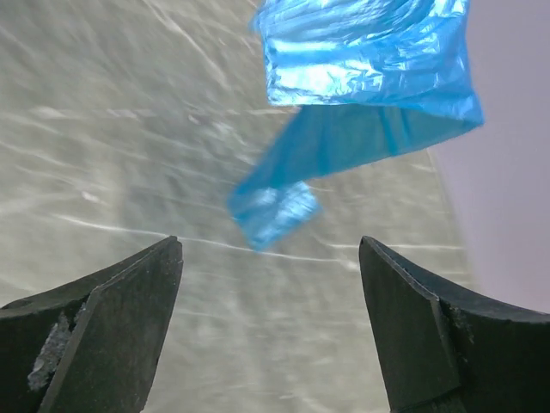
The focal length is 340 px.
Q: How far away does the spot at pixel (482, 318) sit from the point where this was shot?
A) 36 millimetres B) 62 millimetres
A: B) 62 millimetres
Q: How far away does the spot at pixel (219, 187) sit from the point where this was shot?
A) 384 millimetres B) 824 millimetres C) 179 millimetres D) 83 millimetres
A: A) 384 millimetres
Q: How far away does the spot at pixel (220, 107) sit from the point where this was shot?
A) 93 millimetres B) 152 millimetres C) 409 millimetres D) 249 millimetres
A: C) 409 millimetres
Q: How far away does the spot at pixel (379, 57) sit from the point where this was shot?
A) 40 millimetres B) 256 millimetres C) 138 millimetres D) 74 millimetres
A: C) 138 millimetres
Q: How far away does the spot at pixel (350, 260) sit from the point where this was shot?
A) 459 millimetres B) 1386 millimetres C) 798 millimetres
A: A) 459 millimetres
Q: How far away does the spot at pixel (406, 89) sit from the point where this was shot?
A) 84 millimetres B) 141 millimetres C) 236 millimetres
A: B) 141 millimetres
